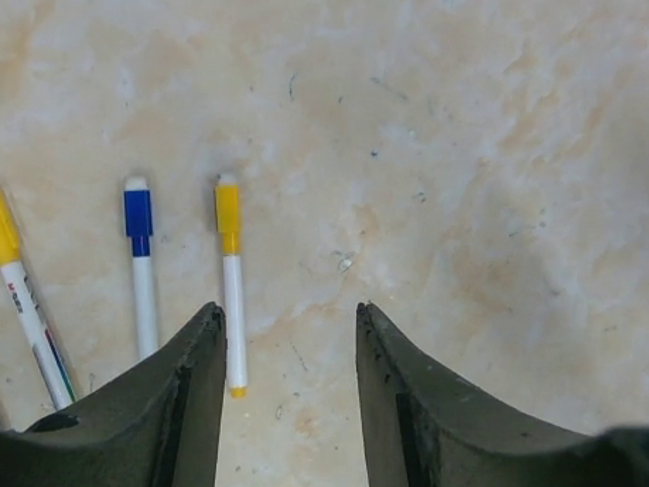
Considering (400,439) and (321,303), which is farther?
(321,303)

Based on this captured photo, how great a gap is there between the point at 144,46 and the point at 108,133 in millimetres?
51

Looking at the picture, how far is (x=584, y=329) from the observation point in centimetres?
33.2

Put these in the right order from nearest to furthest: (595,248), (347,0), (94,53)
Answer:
(94,53), (347,0), (595,248)

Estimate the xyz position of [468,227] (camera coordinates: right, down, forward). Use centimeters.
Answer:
(8.2, -0.9, 32.0)

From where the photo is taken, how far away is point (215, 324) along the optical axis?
0.430 feet

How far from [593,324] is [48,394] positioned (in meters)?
0.303

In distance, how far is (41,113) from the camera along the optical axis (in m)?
0.272

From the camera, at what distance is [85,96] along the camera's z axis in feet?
0.910

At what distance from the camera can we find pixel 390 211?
1.017ft

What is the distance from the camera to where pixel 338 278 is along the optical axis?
0.301 metres

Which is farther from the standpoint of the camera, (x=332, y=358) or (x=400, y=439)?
(x=332, y=358)

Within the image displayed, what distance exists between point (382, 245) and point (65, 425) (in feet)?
0.813

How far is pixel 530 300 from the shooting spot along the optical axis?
325 millimetres

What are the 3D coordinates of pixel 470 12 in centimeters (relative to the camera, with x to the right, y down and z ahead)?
(8.5, -13.6, 33.0)

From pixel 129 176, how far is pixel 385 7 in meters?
0.172

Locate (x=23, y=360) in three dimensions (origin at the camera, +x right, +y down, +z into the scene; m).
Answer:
(-0.148, 0.057, 0.261)

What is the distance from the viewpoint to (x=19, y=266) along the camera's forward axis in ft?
0.842

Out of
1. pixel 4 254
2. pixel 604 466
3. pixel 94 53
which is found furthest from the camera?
pixel 94 53

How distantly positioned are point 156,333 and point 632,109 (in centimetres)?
31.2

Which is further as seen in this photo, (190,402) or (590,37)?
(590,37)

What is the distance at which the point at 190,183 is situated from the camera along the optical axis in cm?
28.6

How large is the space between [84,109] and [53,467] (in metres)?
0.268
